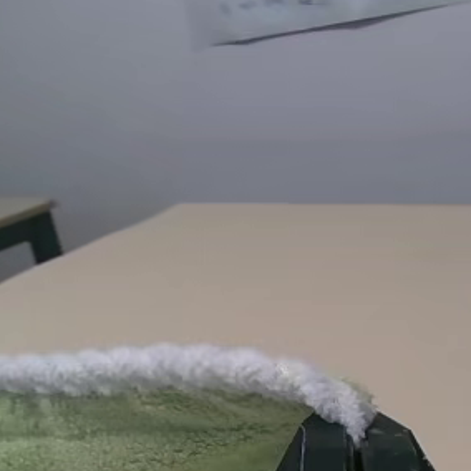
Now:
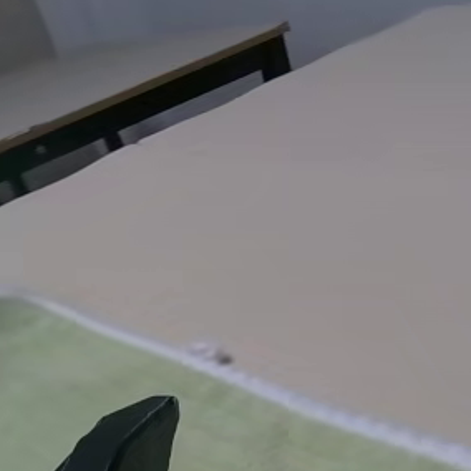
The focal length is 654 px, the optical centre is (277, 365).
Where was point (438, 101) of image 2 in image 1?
[184, 304]
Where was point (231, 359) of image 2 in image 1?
out of view
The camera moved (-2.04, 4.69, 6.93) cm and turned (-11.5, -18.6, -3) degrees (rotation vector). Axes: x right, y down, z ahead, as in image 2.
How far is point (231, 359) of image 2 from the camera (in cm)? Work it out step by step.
Match in image 1: out of view, so can't triangulate
Depth by eye ~ 35.2 cm
